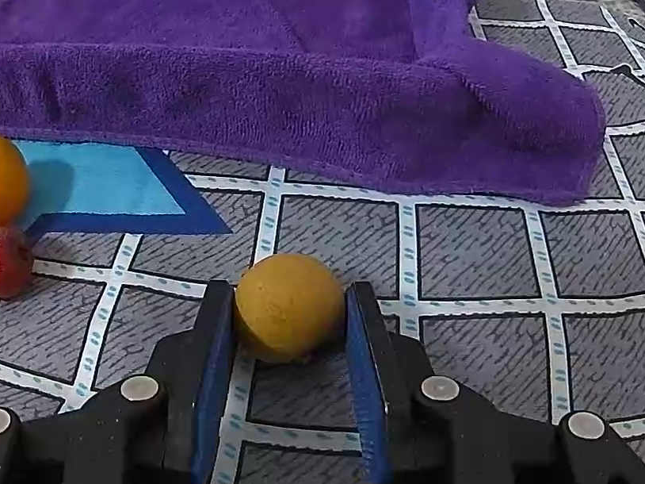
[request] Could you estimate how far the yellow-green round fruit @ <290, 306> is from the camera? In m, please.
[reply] 0.109 m from the camera.
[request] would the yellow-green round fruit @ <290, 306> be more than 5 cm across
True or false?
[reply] False
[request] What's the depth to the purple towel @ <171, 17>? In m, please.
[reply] The camera is 0.227 m from the purple towel @ <171, 17>.
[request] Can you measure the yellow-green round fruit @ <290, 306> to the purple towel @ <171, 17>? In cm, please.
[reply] 16.9 cm or so.
